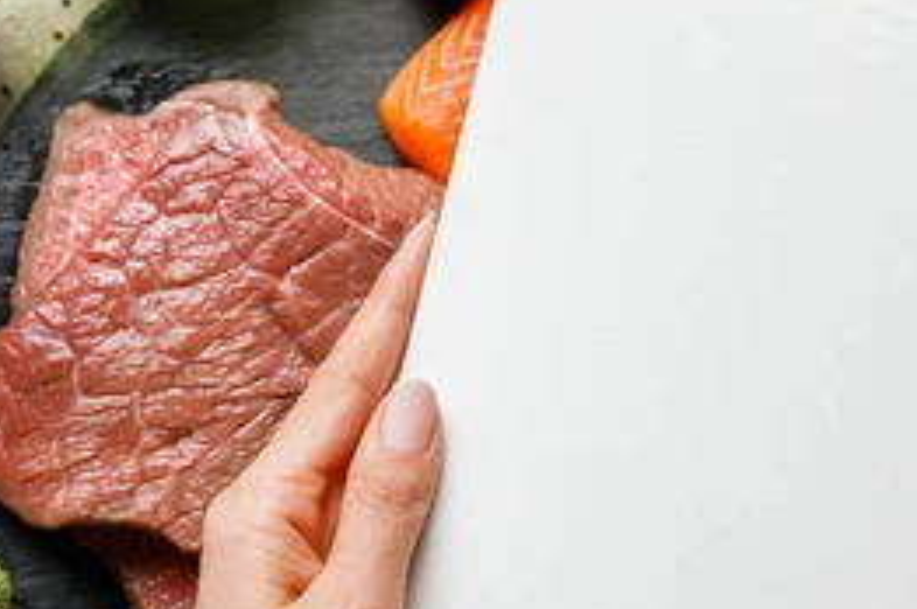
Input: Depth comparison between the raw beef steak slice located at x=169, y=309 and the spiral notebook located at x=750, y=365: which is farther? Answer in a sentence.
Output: In this photo, of the raw beef steak slice located at x=169, y=309 and the spiral notebook located at x=750, y=365, the more distant one is the raw beef steak slice.
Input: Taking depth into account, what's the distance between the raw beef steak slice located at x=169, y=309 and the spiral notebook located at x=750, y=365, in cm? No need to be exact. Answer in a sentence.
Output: From the raw beef steak slice located at x=169, y=309 to the spiral notebook located at x=750, y=365 it is 20 centimetres.
